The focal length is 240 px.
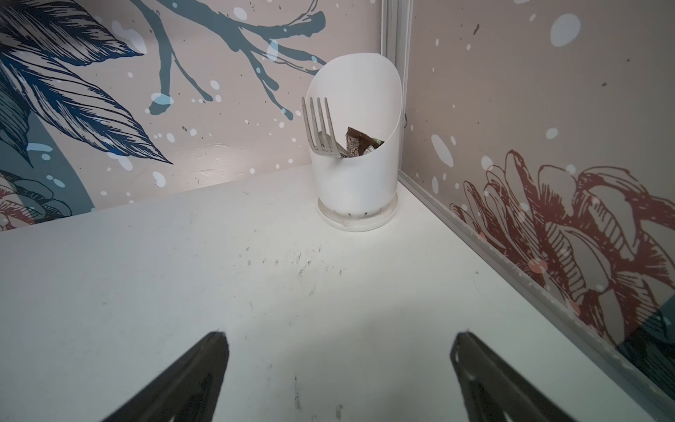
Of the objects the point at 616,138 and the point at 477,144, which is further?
the point at 477,144

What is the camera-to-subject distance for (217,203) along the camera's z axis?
15.37 inches

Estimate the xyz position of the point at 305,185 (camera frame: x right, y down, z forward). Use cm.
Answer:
(-5.6, -3.8, 42.0)

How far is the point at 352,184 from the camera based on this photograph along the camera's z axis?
11.26 inches

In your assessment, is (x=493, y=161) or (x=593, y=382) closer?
(x=593, y=382)

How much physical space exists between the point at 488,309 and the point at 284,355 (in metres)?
0.192

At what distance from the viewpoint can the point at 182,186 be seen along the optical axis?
47.5cm

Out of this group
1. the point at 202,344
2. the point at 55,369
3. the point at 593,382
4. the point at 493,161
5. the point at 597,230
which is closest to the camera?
the point at 202,344

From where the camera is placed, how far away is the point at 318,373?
0.190 m

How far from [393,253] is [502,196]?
0.571 ft

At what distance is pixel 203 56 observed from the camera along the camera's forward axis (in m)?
0.399

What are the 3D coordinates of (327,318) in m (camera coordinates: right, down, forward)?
(-0.009, 0.097, 0.227)

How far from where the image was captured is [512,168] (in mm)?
300

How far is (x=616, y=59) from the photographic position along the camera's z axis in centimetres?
19.4

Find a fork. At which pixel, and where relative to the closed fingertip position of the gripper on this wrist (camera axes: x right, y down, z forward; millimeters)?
(324, 144), offset (-15, -120, 178)

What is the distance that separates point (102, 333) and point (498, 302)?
1.251ft

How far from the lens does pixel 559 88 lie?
23.6 cm

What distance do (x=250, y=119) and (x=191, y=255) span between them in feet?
0.893
